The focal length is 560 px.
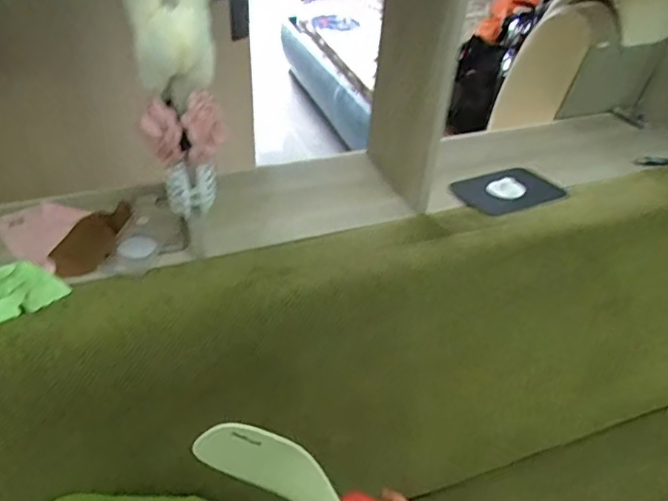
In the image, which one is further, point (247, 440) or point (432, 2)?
point (432, 2)

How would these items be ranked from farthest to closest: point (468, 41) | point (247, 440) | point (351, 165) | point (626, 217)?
point (468, 41) → point (351, 165) → point (626, 217) → point (247, 440)

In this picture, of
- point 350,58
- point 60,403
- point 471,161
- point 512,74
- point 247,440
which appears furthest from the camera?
point 350,58

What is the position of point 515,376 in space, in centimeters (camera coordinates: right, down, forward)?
(31.3, 21.7, 98.0)

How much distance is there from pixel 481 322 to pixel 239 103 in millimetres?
856

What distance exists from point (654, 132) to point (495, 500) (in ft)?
2.75

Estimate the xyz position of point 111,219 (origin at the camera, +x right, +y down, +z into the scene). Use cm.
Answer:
(-34.8, -4.9, 86.7)

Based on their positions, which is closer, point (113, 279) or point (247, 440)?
point (247, 440)

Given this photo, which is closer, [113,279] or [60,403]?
[60,403]

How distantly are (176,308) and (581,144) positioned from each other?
93.8 cm

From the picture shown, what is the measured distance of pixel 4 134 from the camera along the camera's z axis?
100.0 centimetres

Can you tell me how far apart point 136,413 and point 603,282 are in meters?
0.78

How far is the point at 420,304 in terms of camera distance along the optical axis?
0.83 meters

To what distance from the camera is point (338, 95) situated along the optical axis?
260.6 centimetres

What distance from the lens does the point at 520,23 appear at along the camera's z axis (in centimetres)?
237.3

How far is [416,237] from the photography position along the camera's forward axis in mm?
854

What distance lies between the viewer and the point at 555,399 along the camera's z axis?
105.0 cm

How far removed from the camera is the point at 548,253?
886mm

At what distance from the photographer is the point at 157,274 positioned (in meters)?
0.77

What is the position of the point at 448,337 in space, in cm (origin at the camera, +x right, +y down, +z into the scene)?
(17.4, 13.3, 86.7)

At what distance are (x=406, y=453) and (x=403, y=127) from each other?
541 mm

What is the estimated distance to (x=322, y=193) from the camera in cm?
97.4

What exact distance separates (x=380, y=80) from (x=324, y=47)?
200.2 centimetres
